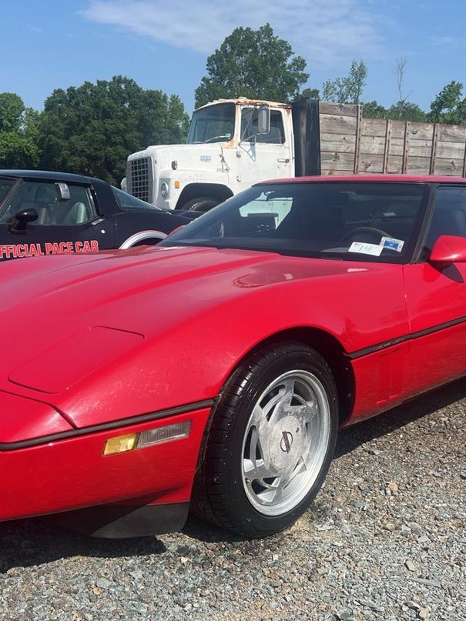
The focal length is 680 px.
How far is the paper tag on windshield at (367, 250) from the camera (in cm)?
300.8
